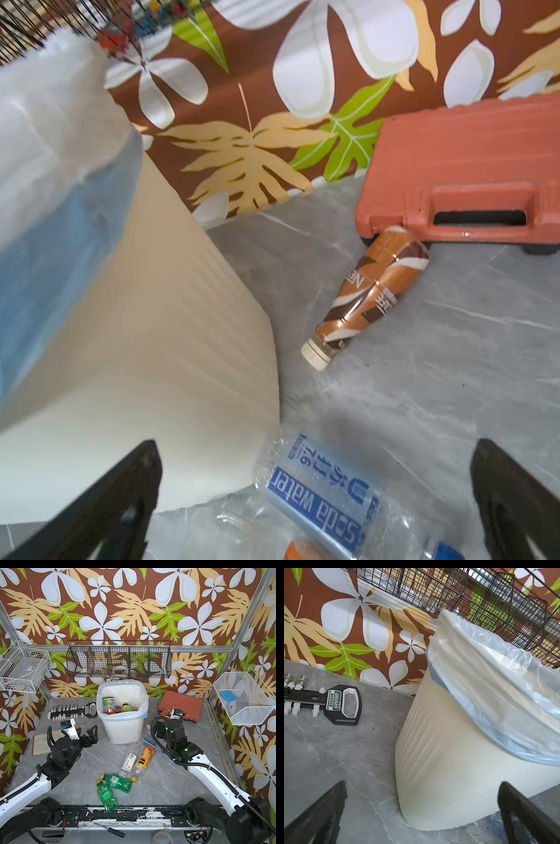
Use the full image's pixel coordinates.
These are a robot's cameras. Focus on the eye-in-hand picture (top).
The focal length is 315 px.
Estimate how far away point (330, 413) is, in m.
0.32
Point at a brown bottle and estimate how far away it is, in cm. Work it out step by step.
Pixel: (370, 296)
Opposite edges: (313, 367), (415, 236)
Apparent size = sqrt((415 - 313)**2 + (367 - 236)**2) = 166 px
Actual size ~ 16.5 cm
Depth = focal length * actual size / apparent size = 315 * 16.5 / 166 = 31.3 cm
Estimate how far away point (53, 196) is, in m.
0.11
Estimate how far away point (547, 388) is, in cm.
26.8
